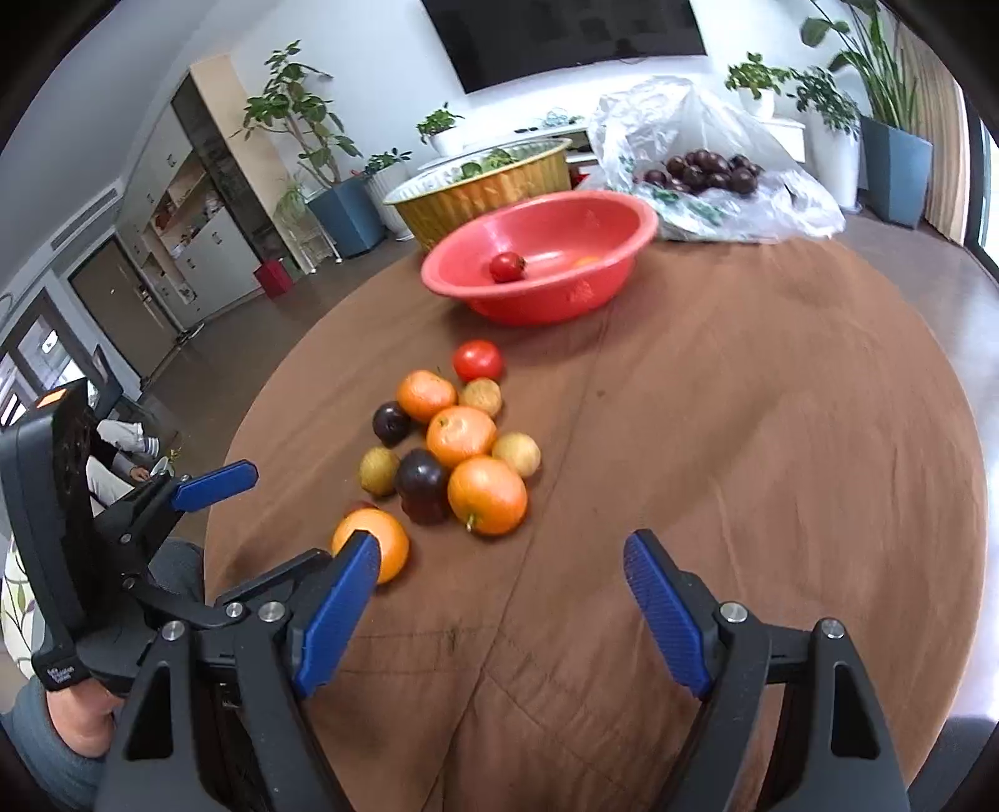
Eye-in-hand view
Question: which is nearer, the orange located at (487, 495) or the red bowl located at (577, 240)
Answer: Of the orange located at (487, 495) and the red bowl located at (577, 240), the lower depth value goes to the orange.

Question: What does the orange located at (487, 495) measure across (m)? A rough figure will do.
Answer: The orange located at (487, 495) has a width of 0.03 m.

Question: Could you tell me how far apart the red tomato located at (476, 359) and the orange located at (487, 495) really are (m)? A rough figure will do.
Answer: A string stretched from the red tomato located at (476, 359) to the orange located at (487, 495) would measure 0.11 m.

Question: depth of the red tomato located at (476, 359)
In m, please. A rough figure will do.
Answer: In this image, the depth of the red tomato located at (476, 359) is roughly 0.24 m.

